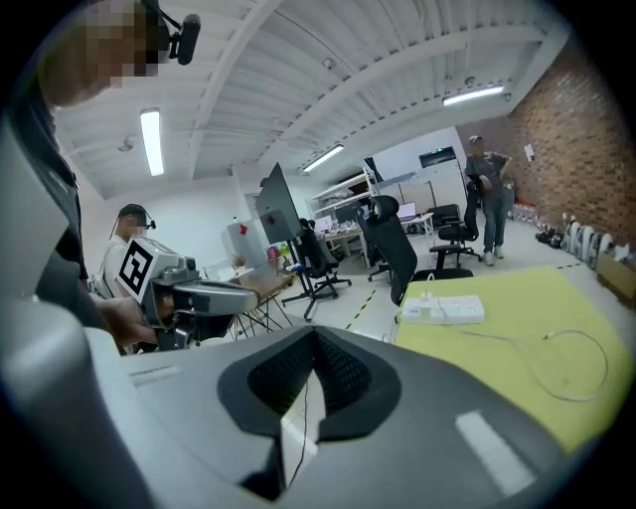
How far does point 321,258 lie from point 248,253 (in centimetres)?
130.7

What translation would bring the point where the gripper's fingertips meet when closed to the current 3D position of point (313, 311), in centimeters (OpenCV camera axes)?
(-4.7, 74.6, 179.7)

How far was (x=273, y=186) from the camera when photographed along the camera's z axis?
1.427 m

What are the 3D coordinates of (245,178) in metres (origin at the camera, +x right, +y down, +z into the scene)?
(-1.589, -1.617, 2.963)

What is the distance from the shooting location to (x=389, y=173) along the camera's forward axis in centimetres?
584.9

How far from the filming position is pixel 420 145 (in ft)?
17.283

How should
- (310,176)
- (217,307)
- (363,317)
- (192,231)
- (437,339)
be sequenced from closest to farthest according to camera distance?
1. (217,307)
2. (437,339)
3. (363,317)
4. (192,231)
5. (310,176)

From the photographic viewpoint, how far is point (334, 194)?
470.4 centimetres

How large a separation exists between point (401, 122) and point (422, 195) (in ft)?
6.912

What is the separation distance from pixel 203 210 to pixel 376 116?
3933mm

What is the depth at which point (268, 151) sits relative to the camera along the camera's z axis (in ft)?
8.987

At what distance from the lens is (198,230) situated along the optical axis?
7.544 feet

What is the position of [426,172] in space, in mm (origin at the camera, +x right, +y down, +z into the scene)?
(3054, -2204, 3374)

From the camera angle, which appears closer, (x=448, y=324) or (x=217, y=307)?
(x=217, y=307)

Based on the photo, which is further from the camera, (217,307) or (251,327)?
(251,327)

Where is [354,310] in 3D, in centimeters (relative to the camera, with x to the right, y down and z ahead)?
(43.0, 69.7, 166.7)

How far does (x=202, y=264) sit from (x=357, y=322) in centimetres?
266.2

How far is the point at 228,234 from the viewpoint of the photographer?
2242 millimetres

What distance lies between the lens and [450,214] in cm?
291.6

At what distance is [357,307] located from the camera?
170.3cm

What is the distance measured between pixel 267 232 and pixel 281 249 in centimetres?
71.2

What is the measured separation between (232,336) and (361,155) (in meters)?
4.837

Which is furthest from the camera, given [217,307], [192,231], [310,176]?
[310,176]

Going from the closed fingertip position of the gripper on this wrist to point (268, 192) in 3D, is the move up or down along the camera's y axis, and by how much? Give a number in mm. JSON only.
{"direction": "up", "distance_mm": 716}

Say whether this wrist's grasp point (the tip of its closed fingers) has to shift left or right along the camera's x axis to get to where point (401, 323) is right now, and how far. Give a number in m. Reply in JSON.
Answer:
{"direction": "right", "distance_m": 0.246}

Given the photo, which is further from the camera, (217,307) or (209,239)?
(209,239)

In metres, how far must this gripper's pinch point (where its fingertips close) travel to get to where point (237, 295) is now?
0.103
